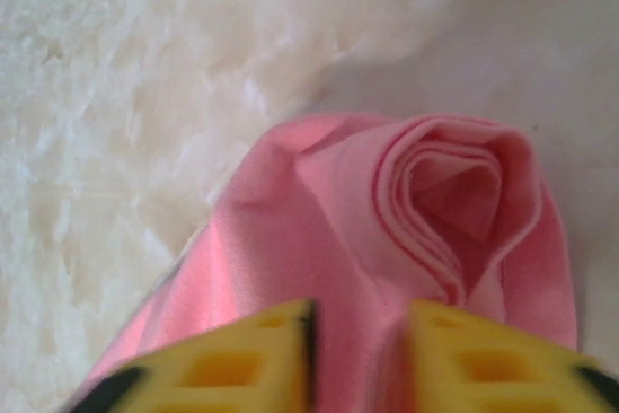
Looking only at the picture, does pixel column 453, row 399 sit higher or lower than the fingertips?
In the picture, pixel column 453, row 399 appears lower than the fingertips.

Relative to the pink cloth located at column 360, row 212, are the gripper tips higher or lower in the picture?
The gripper tips are lower in the picture.

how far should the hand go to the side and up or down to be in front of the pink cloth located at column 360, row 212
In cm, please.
The move is 0.0 centimetres left and 1.8 centimetres up.

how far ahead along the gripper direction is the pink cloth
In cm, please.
Looks like 1.3 centimetres.

